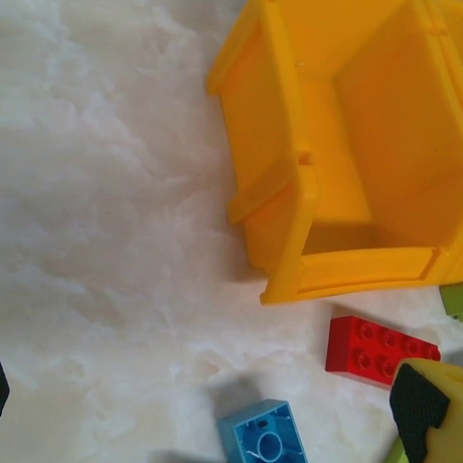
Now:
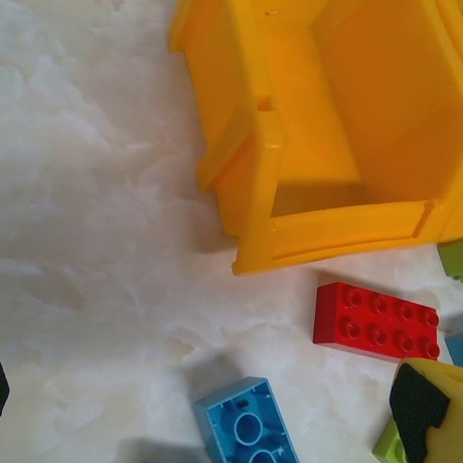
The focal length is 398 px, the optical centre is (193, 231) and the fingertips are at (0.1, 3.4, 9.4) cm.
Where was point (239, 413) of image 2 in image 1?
[261, 432]
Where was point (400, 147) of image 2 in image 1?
[411, 196]
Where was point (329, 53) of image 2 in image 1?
[349, 105]
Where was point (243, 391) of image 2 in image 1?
[266, 411]
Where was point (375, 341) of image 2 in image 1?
[384, 373]
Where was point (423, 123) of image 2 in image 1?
[434, 177]
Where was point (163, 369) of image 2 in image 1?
[191, 388]
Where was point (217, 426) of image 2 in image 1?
[242, 443]
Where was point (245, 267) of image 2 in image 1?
[272, 298]
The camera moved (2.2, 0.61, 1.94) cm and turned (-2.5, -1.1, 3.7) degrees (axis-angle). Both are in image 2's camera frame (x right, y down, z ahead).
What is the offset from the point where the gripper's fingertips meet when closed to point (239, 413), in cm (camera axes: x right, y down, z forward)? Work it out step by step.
In image 1: (261, 432)
Lens distortion: small
Without the rotation = (261, 432) rotated by (2.5, 1.1, -3.7) degrees = (279, 406)
Disparity in x = 279 - 239 = 40 px
Pixels from centre = 279 - 193 = 86 px
Depth = (focal length * move right - pixels from centre * move ahead) / disparity = (398 * 2.2 - 86 * 1.94) / 40 = (875.6 - 166.84) / 40 = 708.76 / 40 = 17.7 cm
Right of the camera = (x - centre x) * depth / focal length = (239 - 193) * 17.7 / 398 = 2.0 cm
Down from the camera = (y - centre y) * depth / focal length = (413 - 231) * 17.7 / 398 = 8.1 cm
Offset = (right, down, depth) - fingertips = (2.0, 8.1, 17.7) - (0.1, 3.4, 9.4) = (1.9, 4.7, 8.3) cm
Would the fingertips close on that exact spot? no
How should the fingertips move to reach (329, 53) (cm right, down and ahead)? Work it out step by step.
In image 1: (349, 105)
Lens distortion: small
Without the rotation = (349, 105) rotated by (2.5, 1.1, -3.7) degrees = (351, 74)
Disparity in x = 351 - 329 = 22 px
Pixels from centre = 351 - 193 = 158 px
Depth = (focal length * move right - pixels from centre * move ahead) / disparity = (398 * 2.2 - 158 * 1.94) / 22 = (875.6 - 306.52) / 22 = 569.08 / 22 = 25.9 cm
Right of the camera ≈ 9.0 cm
Down from the camera ≈ -11.7 cm
Offset = (right, down, depth) - fingertips = (9.0, -11.7, 25.9) - (0.1, 3.4, 9.4) = (8.9, -15.1, 16.5) cm
Would the fingertips close on that exact spot? no
